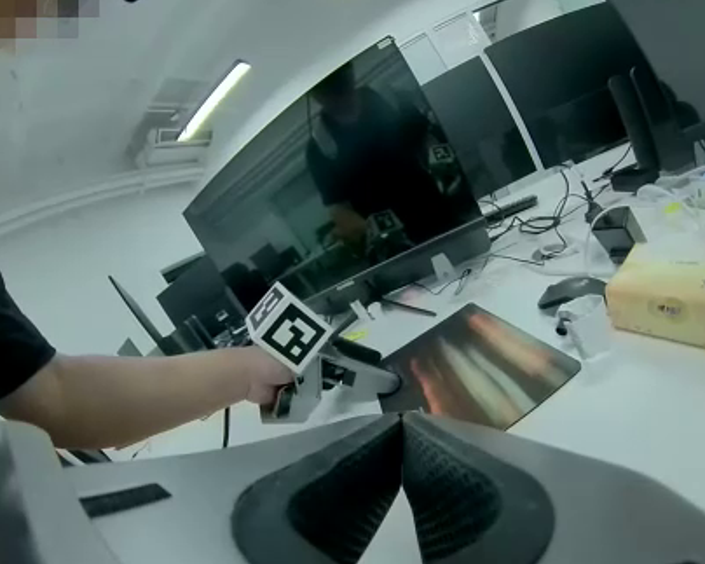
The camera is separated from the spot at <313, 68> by 261 cm.
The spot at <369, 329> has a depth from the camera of 57 cm.
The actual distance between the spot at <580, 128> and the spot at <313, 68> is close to 317 cm.
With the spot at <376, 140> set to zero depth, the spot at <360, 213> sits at 7 cm.
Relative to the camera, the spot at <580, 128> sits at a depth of 46 cm.
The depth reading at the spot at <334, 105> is 42 cm.
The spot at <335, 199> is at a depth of 49 cm.
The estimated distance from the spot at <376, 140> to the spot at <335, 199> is 13 cm.
